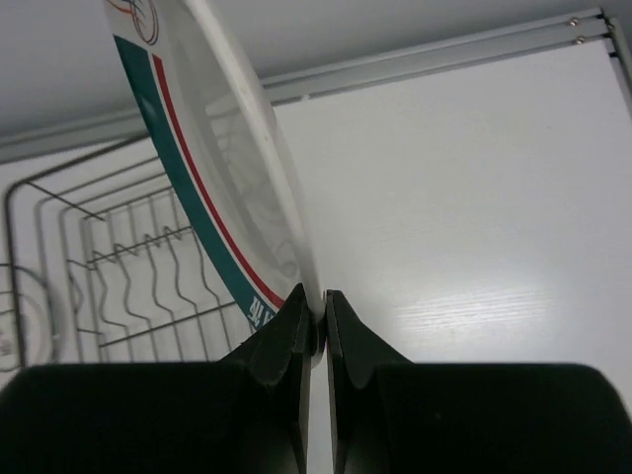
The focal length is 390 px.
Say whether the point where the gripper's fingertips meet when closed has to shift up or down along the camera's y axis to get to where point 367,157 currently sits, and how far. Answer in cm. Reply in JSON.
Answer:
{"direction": "up", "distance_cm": 13.0}

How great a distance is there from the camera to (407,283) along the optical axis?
0.456 meters

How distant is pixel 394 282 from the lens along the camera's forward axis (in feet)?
1.505

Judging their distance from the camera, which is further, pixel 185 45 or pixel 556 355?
pixel 556 355

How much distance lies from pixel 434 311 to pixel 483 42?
1.224 ft

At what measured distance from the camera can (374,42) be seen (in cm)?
53.9

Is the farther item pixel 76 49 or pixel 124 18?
pixel 76 49

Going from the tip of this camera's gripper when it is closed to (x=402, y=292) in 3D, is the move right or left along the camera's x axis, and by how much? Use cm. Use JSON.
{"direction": "right", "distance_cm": 9.6}

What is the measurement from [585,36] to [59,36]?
0.661m

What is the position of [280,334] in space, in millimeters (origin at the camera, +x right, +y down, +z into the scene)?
(-10, 23, 96)

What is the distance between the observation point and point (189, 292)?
492 millimetres

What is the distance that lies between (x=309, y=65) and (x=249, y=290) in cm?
44.6

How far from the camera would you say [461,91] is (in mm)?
503

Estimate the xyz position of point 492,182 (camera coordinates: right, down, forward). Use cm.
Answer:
(20.5, -7.2, 47.0)

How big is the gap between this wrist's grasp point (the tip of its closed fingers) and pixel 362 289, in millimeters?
320

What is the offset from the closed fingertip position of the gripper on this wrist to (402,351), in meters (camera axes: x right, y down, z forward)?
(0.093, 0.103, 0.292)

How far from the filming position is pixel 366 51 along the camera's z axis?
0.553m

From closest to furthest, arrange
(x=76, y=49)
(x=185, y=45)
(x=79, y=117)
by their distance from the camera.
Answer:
(x=185, y=45) < (x=76, y=49) < (x=79, y=117)

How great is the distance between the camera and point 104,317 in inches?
19.77

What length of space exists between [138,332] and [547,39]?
661 mm

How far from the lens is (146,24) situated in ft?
0.487

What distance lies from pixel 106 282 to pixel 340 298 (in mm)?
484

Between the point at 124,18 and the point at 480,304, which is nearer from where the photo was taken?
the point at 124,18

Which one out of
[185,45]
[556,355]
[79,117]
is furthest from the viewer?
[79,117]

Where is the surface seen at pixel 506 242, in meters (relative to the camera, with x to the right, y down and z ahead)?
(0.213, 0.001, 0.451)

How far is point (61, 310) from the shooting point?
0.512 meters

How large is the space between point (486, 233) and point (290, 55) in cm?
35.5
